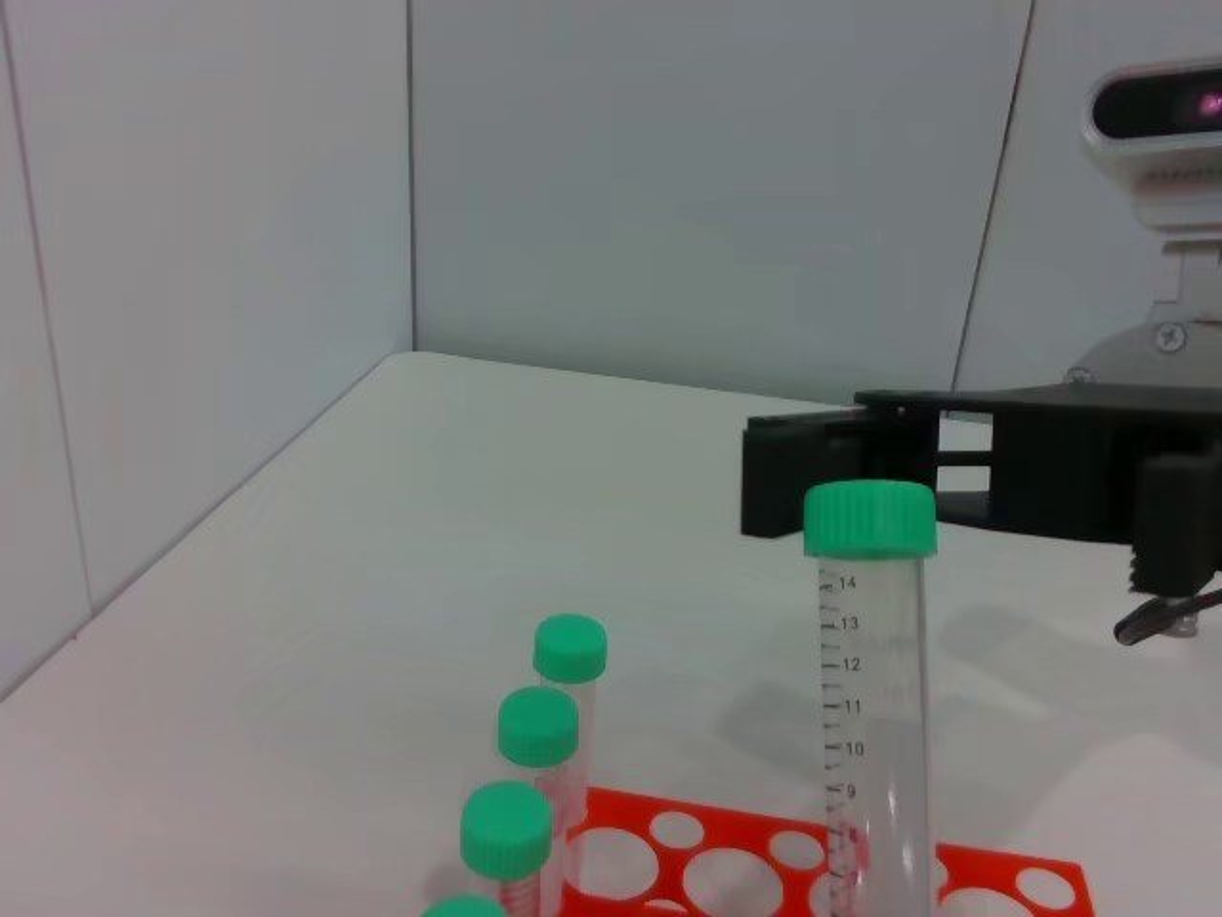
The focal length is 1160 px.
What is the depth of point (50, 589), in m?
0.487
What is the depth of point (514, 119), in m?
0.792
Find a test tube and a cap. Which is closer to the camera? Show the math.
Test tube: at (537, 725), depth ≈ 29.3 cm
Cap: at (506, 816), depth ≈ 26.3 cm
Compare the depths: 26.3 < 29.3
Closer: cap
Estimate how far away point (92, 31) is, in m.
0.458
